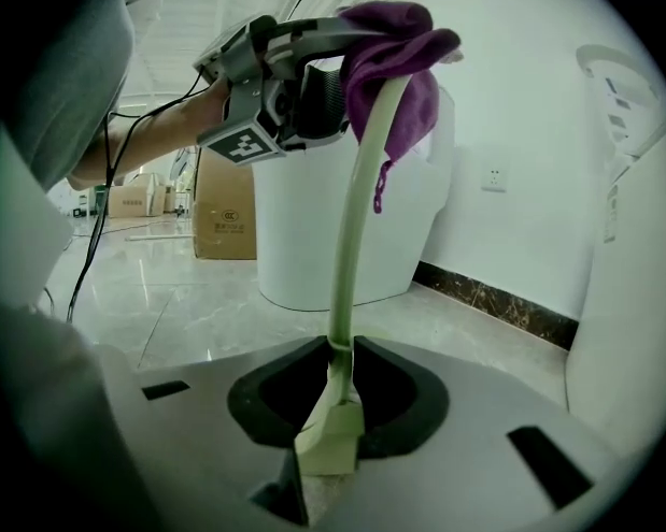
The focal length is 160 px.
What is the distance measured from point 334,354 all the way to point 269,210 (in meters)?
0.273

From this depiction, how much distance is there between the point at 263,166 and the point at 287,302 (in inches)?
10.96

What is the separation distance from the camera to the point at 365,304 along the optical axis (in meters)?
0.433

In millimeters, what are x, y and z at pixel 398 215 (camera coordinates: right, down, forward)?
(157, -121, 361)

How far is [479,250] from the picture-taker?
0.427m

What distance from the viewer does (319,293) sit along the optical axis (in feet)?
1.129

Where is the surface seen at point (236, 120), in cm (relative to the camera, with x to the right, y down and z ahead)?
(-7.2, -10.5, 8.3)

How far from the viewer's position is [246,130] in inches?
3.54

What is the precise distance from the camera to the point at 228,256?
569 millimetres

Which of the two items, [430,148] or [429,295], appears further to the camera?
[429,295]

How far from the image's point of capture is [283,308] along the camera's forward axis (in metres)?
0.349

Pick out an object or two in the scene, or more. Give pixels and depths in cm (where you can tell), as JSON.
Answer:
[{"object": "pale green toilet brush", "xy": [351, 256]}, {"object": "cardboard box", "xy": [223, 203], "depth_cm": 49.0}, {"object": "purple cloth", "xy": [406, 48]}]

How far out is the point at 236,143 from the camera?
10.2 centimetres

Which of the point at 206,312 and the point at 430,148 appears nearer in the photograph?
the point at 206,312

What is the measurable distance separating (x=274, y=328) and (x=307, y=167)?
11.35 inches

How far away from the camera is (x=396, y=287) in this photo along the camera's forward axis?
48.0 cm

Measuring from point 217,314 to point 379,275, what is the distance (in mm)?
386

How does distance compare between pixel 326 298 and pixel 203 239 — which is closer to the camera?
pixel 326 298
